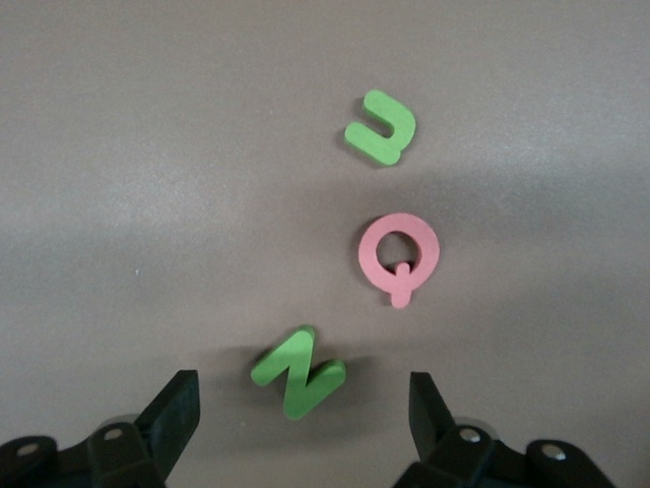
Tell me the sideways offset of the green zigzag letter at column 308, row 390 relative to the end effector.
=> right 0.2 cm
